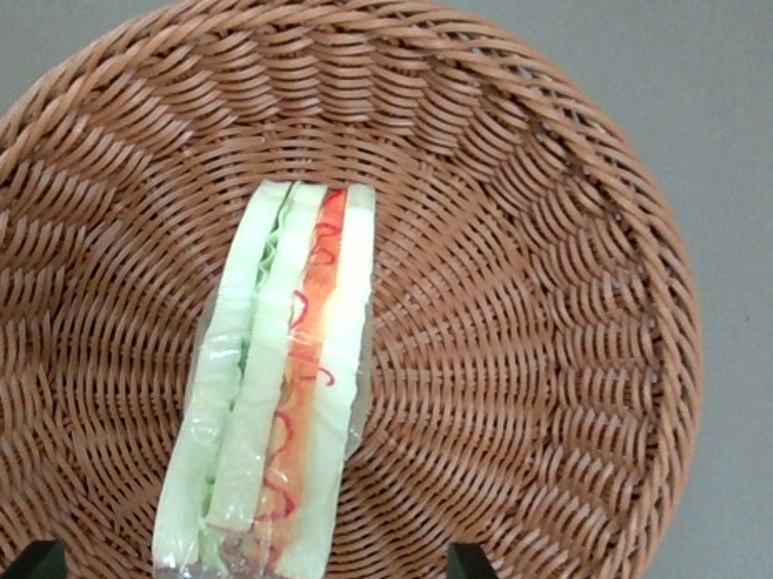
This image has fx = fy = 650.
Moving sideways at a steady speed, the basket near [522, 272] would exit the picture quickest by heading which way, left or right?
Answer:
Right
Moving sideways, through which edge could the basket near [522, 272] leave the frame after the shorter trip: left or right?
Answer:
Right
